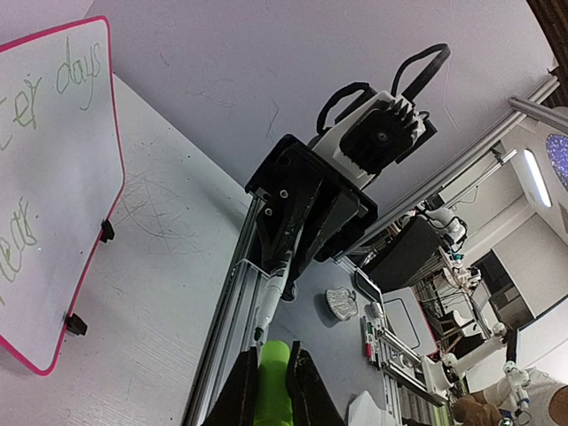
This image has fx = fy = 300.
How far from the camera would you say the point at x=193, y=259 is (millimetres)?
~524 mm
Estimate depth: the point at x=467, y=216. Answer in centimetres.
~444.4 cm
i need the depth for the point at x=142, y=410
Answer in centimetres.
~28.9 cm
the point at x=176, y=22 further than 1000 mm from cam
no
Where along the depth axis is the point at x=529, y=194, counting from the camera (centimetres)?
~412.9 cm
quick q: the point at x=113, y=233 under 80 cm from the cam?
yes
